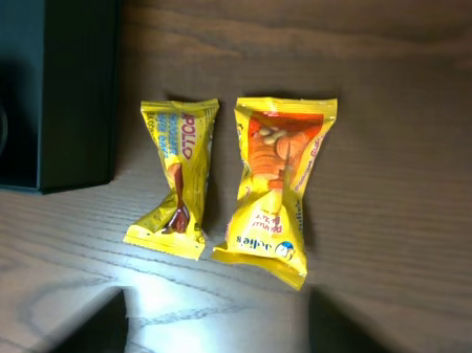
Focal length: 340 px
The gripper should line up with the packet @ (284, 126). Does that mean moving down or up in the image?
up

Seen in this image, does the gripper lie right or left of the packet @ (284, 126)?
left

